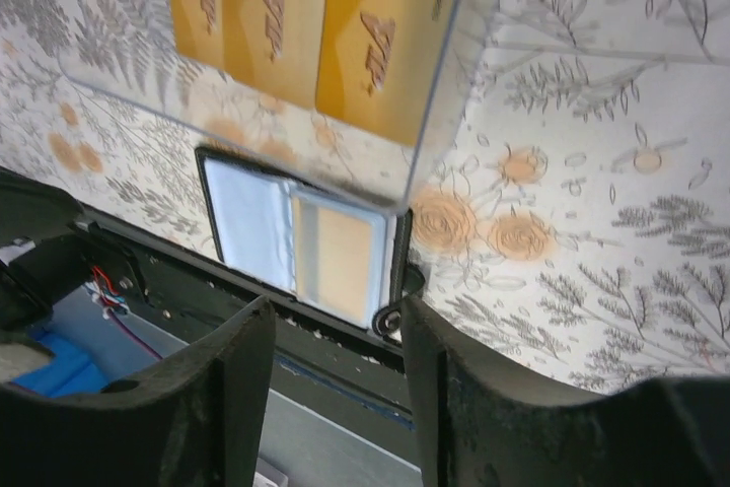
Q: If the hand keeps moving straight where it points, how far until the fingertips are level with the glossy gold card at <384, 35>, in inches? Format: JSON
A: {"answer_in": 4.0}
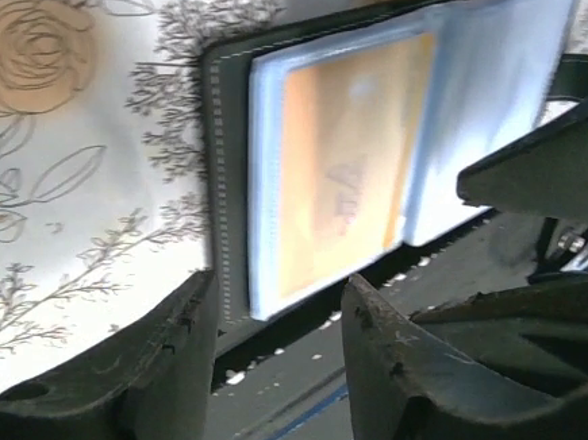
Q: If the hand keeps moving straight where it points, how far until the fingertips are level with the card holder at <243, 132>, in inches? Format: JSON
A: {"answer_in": 1.3}
